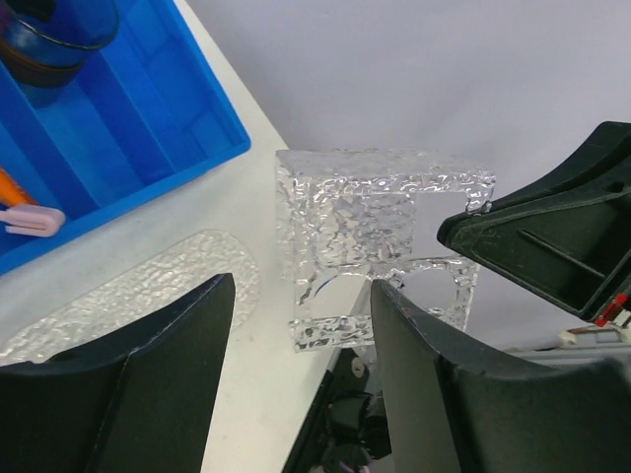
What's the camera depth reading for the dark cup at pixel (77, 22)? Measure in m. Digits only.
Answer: 0.31
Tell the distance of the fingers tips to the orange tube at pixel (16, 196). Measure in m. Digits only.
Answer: 0.26
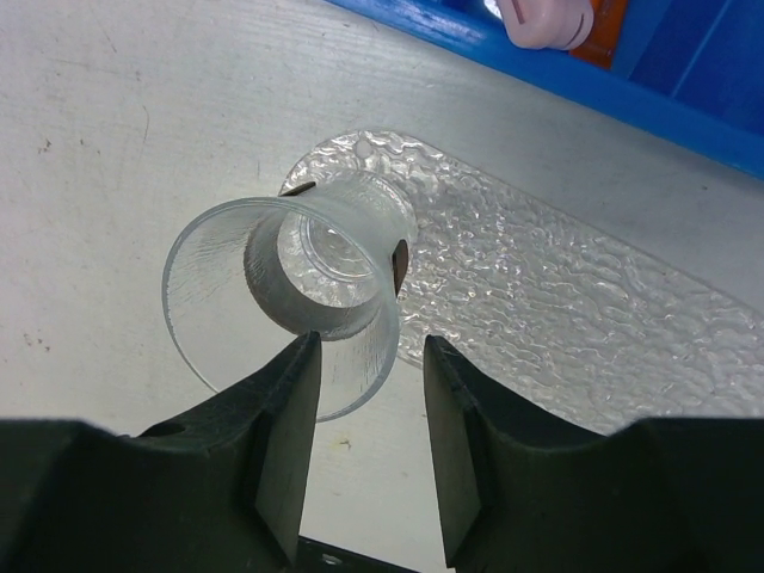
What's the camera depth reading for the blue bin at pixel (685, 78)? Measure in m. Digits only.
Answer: 0.15
